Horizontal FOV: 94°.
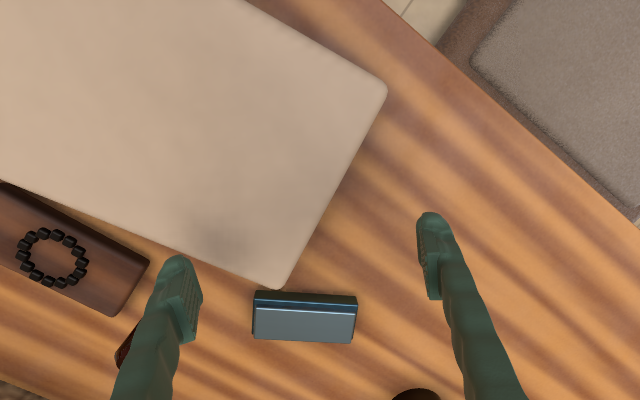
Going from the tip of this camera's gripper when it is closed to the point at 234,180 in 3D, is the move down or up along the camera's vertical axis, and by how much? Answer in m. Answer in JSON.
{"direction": "up", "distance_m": 0.045}

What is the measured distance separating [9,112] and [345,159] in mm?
194

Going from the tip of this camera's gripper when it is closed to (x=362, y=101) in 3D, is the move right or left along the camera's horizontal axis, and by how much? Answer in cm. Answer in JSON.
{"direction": "right", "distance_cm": 3.3}

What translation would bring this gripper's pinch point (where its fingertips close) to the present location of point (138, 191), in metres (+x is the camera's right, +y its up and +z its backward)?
(-0.106, 0.039, -0.014)

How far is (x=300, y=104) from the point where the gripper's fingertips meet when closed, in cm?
9.0

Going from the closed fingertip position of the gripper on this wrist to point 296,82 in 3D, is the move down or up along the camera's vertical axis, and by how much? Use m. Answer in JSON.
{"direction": "up", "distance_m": 0.101}

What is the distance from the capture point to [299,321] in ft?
0.83

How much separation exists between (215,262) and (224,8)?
0.501ft

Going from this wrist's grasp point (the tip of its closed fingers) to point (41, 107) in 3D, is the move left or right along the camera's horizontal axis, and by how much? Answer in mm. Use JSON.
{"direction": "left", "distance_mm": 150}

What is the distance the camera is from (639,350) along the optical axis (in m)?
0.31

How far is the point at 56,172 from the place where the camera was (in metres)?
0.18

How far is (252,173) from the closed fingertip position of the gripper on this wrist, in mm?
62

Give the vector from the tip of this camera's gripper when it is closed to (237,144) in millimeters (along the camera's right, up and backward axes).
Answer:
(-42, 67, -8)

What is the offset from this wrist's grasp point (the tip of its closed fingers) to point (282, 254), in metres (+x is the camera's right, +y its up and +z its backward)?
(-0.018, -0.004, -0.032)

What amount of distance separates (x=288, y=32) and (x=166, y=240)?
149 millimetres

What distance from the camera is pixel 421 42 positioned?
0.21 m

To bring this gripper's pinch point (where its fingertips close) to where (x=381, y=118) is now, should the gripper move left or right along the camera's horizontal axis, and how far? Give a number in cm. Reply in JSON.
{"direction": "right", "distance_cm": 5.3}

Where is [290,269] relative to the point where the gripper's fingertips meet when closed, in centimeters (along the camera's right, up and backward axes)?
(-1.3, -1.6, -3.8)

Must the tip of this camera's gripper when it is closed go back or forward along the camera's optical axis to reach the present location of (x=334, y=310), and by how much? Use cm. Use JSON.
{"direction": "forward", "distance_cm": 8.0}

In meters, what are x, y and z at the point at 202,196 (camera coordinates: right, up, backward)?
(-0.074, 0.002, -0.190)
